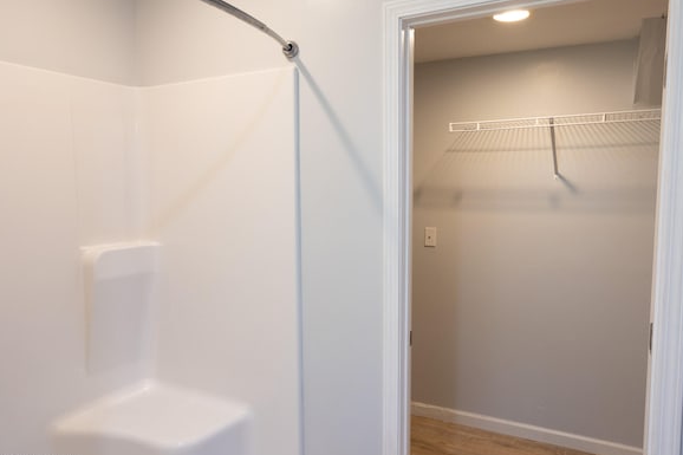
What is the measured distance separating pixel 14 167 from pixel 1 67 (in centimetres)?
35

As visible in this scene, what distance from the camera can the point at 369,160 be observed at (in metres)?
1.60

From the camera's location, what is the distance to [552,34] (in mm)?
2418

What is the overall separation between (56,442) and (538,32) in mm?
2868

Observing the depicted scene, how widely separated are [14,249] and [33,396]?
57 cm

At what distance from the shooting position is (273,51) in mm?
1765

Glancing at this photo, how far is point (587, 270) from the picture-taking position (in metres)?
2.64

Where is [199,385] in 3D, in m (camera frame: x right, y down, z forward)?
(-0.63, 0.70, 2.06)

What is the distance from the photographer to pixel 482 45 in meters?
2.61

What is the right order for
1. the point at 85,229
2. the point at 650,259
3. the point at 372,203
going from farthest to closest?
the point at 650,259 > the point at 85,229 > the point at 372,203

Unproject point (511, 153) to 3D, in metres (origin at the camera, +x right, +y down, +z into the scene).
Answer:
(1.01, -0.44, 2.78)

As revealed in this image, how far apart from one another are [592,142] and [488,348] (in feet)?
4.49

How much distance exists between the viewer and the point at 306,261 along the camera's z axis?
175 cm

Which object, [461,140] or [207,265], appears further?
[461,140]

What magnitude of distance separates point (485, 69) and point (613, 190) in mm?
1019

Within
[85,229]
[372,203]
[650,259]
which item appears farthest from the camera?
[650,259]

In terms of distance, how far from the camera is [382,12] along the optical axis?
1534mm

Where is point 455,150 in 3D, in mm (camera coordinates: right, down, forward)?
(719, -484, 2945)

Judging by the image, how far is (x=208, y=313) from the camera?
2006 millimetres

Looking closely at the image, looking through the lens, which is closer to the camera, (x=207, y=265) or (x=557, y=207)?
(x=207, y=265)

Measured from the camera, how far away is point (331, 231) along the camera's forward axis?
1.69m

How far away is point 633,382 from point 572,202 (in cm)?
106
